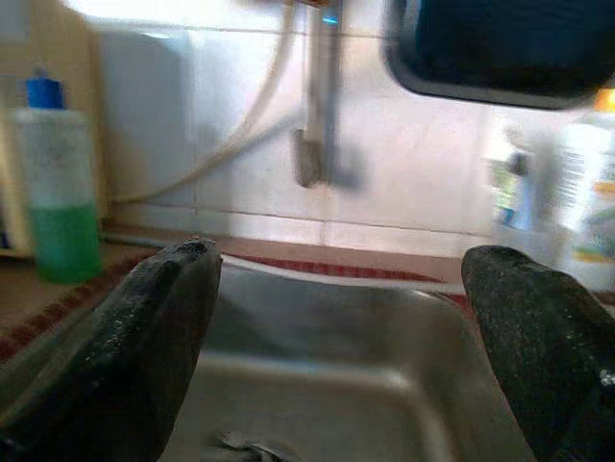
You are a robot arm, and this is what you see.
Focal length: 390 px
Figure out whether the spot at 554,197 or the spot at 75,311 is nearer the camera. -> The spot at 75,311.
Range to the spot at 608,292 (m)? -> 0.452 m.
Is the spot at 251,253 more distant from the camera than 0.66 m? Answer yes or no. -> No.
